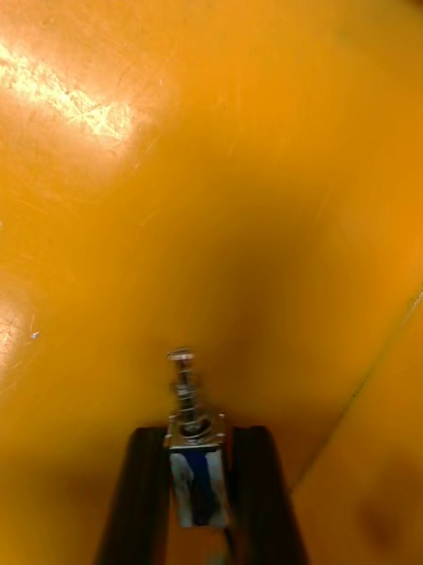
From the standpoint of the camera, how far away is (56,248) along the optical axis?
0.083 m

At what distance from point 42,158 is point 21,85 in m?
0.015

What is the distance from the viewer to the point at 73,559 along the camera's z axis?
0.112 m

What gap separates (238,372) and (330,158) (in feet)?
0.206

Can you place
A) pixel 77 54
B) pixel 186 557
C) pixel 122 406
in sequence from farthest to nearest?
pixel 186 557 > pixel 122 406 > pixel 77 54

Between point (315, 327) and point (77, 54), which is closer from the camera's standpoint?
point (77, 54)

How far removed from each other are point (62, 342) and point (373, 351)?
3.55 inches

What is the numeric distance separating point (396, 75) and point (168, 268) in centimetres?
7.3

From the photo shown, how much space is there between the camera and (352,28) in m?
0.079

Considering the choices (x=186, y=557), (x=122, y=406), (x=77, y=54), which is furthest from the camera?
(x=186, y=557)

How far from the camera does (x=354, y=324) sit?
101 millimetres

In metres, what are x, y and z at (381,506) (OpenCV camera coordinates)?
(0.047, 0.061, 0.090)

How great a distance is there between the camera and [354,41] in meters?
0.080

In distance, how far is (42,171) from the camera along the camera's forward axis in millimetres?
78

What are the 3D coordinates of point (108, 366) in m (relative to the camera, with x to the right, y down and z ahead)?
(-0.026, 0.025, 0.094)

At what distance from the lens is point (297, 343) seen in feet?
0.330

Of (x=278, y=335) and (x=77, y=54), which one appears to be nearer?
(x=77, y=54)

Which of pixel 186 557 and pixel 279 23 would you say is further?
pixel 186 557

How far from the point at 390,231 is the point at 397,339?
0.034m

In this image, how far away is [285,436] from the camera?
0.358 feet

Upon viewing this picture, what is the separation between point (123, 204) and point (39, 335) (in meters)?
0.040

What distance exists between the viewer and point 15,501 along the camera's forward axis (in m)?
0.102

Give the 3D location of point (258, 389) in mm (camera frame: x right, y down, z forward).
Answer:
(17, 34, 103)
